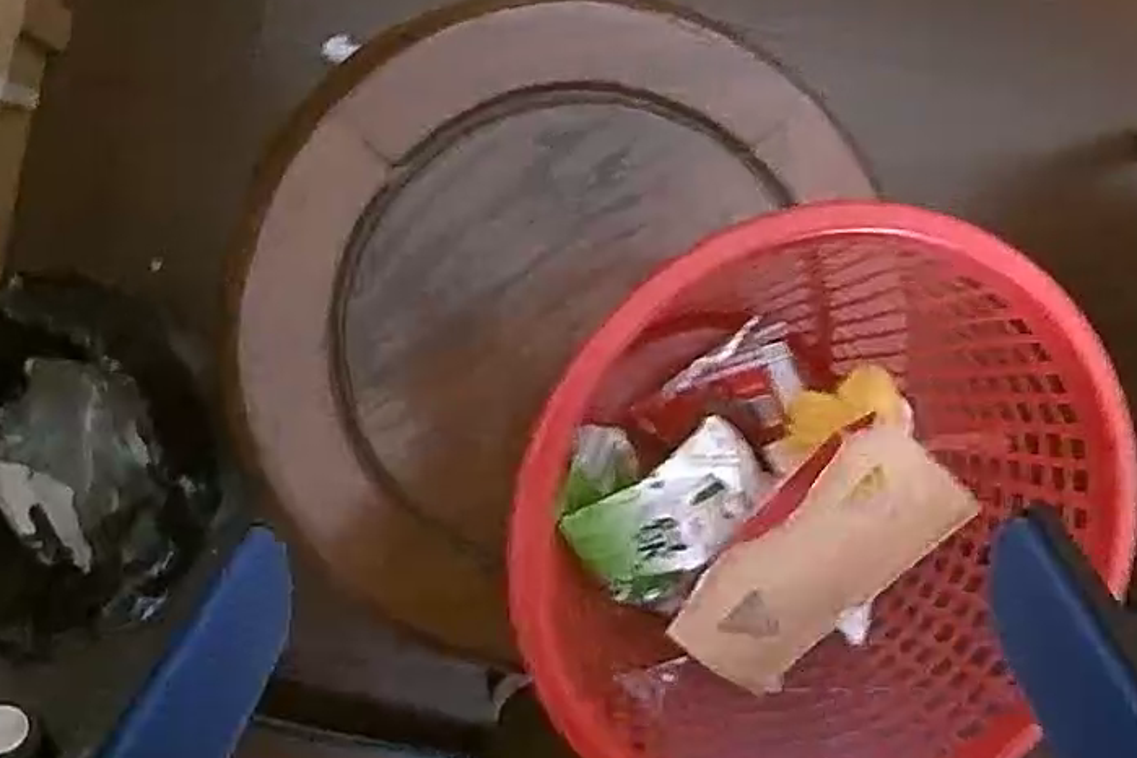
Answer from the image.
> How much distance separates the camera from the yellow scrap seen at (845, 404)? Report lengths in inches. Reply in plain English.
The distance from the camera to the yellow scrap seen at (845, 404) is 15.5in.
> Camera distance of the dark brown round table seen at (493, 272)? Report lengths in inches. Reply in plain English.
The estimated depth of the dark brown round table seen at (493, 272) from the camera is 18.1in.
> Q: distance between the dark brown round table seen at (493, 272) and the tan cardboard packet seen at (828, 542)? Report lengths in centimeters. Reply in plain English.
Going straight from the dark brown round table seen at (493, 272) to the tan cardboard packet seen at (828, 542) covers 19.6cm.
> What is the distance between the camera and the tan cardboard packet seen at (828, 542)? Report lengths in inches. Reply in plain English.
The distance from the camera to the tan cardboard packet seen at (828, 542) is 14.5in.
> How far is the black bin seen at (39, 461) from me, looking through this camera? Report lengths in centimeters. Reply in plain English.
The distance between the lens and the black bin seen at (39, 461) is 64.6cm.
